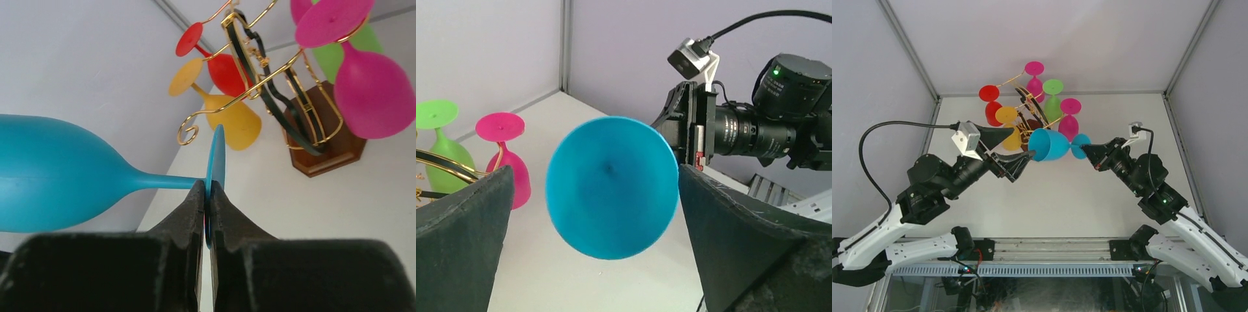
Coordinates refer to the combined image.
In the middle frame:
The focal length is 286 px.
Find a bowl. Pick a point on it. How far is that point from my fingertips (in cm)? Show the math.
Where the fingertips would meet: pixel (596, 173), depth ≈ 14.9 cm
Bowl: pixel (612, 187), depth ≈ 19.2 cm
Ahead = object depth − fingertip depth = 19.2 − 14.9 = 4.3 cm
Right of the fingertips ≈ 1.0 cm
Down from the fingertips ≈ 1.5 cm
Total distance = √(ahead² + right² + down²) = √(4.3² + 1.0² + 1.5²) = 4.7 cm
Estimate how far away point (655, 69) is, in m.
0.841
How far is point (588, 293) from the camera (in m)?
0.519
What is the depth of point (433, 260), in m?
0.076
